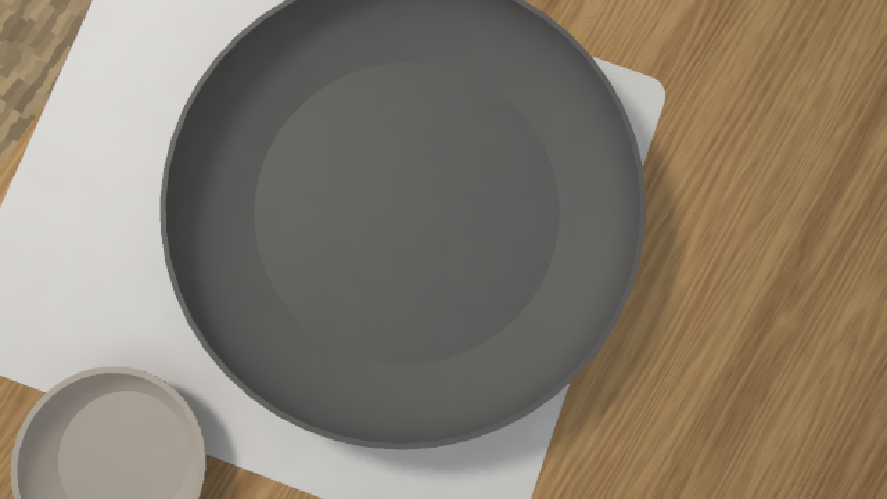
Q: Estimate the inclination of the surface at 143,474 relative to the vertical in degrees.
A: 90°.
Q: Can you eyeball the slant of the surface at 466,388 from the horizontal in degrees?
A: 27°.
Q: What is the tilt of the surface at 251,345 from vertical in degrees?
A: 55°.
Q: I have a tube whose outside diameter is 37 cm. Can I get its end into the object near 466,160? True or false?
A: False.
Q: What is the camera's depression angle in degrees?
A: 84°.
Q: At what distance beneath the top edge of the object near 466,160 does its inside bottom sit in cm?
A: 3 cm.
